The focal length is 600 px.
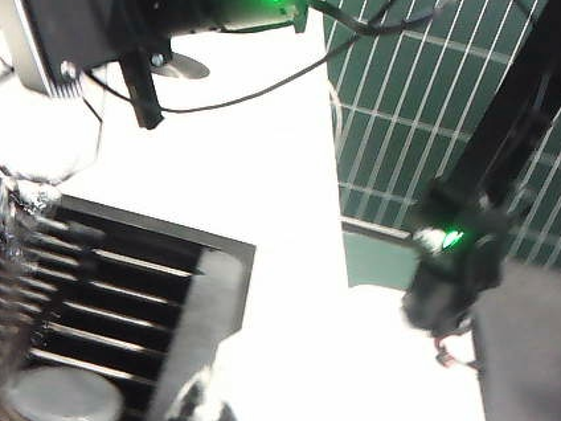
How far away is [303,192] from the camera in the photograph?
0.688 metres

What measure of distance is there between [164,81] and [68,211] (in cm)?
44.0

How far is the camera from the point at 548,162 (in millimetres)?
2178

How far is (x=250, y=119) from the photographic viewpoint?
0.863m

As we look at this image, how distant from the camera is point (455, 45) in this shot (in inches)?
80.82

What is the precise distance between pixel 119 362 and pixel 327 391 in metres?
0.165

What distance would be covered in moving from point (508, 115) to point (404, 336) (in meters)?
0.225

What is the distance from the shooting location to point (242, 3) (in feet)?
1.091

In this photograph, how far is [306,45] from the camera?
4.691ft

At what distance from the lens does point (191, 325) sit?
0.424 meters

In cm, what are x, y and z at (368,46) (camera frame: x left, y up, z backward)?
(-30.6, 56.9, -206.5)

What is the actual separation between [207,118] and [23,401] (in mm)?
497

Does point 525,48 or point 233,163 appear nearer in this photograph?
point 525,48

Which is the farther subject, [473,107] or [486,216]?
[473,107]

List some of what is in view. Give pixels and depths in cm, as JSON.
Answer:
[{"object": "round grey drain plug", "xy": [61, 405], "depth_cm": 39.8}]

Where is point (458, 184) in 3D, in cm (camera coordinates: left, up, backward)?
(-16.0, 2.4, -54.6)

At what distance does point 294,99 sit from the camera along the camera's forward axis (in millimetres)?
1010

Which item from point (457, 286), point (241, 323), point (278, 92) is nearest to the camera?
point (241, 323)
